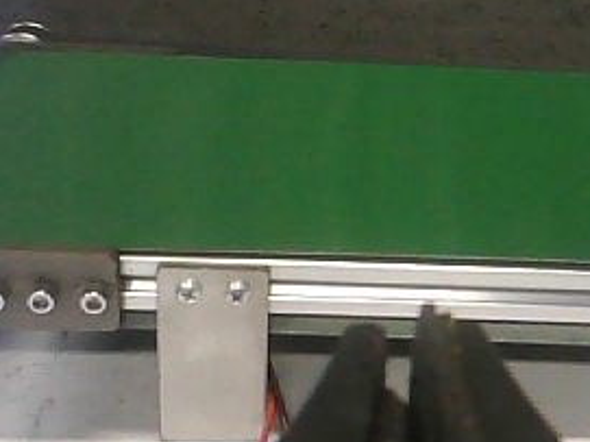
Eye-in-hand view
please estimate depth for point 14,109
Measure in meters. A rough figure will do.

0.41

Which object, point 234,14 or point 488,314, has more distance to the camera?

point 234,14

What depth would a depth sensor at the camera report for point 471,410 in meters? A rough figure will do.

0.10

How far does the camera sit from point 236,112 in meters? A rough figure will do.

0.41

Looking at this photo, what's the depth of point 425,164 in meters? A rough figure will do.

0.38

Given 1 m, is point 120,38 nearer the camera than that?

Yes.

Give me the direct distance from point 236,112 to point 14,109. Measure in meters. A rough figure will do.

0.08

